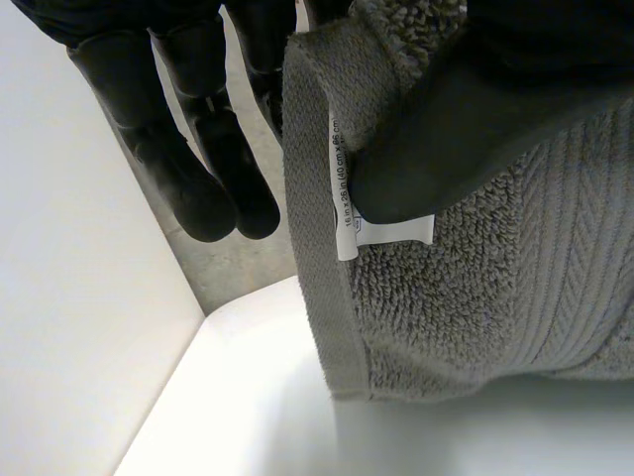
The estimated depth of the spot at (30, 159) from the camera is 14.5 in.
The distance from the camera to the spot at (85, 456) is 11.5 in.
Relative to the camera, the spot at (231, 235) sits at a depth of 23.7 in.
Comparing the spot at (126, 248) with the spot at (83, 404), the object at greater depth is the spot at (126, 248).
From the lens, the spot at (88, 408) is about 12.4 in away.
